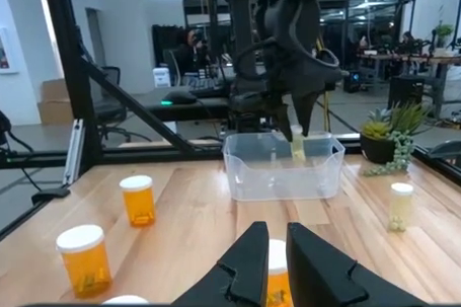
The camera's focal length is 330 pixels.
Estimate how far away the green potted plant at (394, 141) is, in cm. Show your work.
Physical size: about 13.1 cm
Endpoints: (391, 109), (398, 171)
Size in pixels = sqrt((398 - 391)^2 + (171 - 109)^2) = 62 px
Depth = focal length * physical size / size in pixels = 330 * 13.1 / 62 = 69.7 cm
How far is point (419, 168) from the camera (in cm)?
65.6
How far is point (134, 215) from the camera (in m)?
0.477
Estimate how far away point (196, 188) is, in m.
0.600
